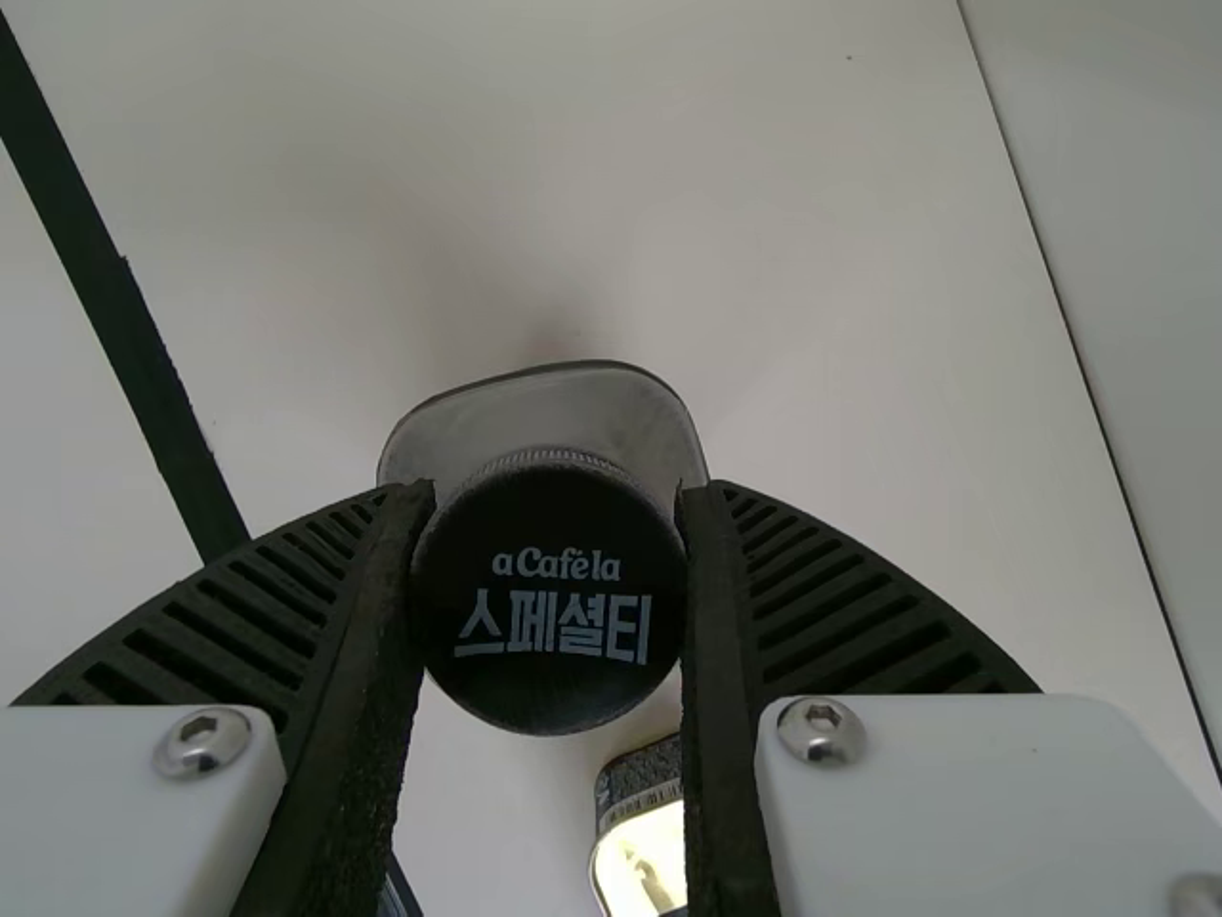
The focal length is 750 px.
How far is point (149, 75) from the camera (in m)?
0.246
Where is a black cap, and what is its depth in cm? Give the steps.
Position in the image: (548, 660)
Opposite edges: (547, 449), (547, 734)
Size in the image = 734 - 449 = 285 px
Real size: about 3.7 cm
Depth = focal length * real size / size in the image = 750 * 3.7 / 285 = 9.7 cm
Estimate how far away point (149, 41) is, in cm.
24.5
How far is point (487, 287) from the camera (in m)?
0.257
